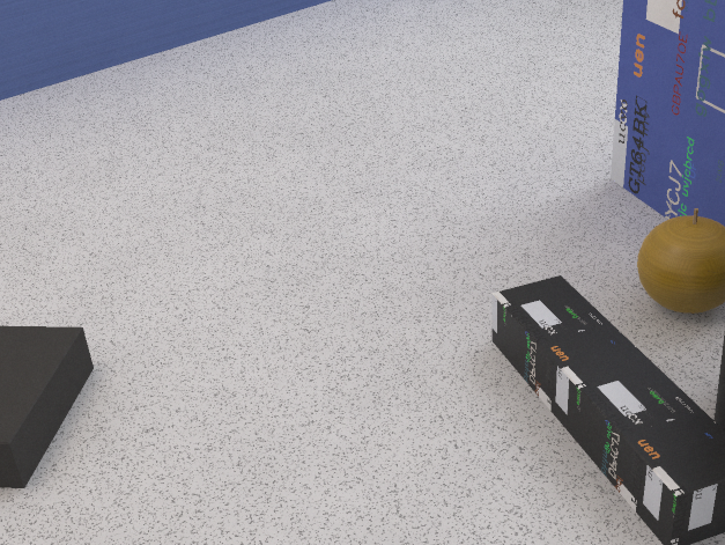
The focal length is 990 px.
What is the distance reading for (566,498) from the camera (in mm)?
501

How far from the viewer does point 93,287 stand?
70.9cm

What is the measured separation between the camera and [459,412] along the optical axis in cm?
56.3

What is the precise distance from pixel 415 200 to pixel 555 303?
0.229 meters

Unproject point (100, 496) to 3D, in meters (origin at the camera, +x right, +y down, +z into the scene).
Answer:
(-0.140, 0.120, 0.524)

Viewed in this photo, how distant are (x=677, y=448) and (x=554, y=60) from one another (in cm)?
64.1

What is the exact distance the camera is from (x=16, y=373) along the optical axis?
22.40 inches

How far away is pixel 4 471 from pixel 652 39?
0.510 meters

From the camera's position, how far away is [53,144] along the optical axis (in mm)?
940

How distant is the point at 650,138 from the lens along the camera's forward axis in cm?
73.0

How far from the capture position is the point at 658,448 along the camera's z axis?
47.4cm

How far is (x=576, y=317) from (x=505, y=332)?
0.147 ft

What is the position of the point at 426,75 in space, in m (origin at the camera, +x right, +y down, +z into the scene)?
(0.066, -0.203, 1.024)

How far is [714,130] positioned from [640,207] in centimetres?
10.7

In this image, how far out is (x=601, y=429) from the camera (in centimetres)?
50.2

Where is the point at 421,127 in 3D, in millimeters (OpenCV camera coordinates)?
(54, -133, 911)

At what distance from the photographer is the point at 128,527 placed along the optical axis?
0.504 metres
